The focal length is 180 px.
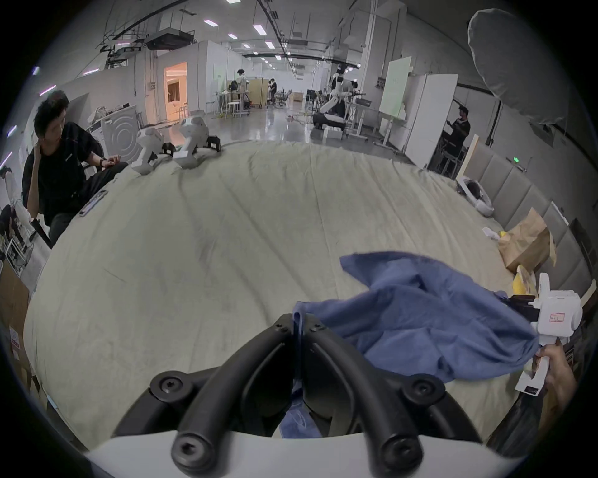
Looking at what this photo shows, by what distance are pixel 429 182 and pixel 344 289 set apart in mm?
799

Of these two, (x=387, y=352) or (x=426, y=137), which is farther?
(x=426, y=137)

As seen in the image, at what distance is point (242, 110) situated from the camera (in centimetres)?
426.8

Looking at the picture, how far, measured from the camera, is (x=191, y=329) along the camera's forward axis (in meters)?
0.18

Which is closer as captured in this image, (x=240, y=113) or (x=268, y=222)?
(x=268, y=222)

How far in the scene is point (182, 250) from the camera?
0.879 ft

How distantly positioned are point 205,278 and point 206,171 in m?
0.40

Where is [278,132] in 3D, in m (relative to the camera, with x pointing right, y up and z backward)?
(-0.384, 2.023, -2.920)

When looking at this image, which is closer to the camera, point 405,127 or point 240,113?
point 405,127

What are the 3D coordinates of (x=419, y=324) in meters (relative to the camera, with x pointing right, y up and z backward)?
(0.166, -0.115, -0.189)

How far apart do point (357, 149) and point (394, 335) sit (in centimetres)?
299.4

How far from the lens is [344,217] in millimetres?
390

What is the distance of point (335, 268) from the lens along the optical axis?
0.29m

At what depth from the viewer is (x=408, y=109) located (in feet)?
7.87

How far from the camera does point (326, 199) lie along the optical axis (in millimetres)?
433

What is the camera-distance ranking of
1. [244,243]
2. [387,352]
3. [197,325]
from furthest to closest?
[244,243] → [197,325] → [387,352]

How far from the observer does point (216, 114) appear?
4331 mm

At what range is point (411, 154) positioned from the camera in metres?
2.51

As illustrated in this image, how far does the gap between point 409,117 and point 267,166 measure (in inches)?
142.89

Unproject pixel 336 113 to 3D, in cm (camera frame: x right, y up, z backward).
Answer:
(82.3, 274.0, -314.0)

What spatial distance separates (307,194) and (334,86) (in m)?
3.69

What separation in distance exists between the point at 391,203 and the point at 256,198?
0.38 metres

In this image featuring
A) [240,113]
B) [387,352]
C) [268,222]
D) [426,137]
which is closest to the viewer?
[387,352]
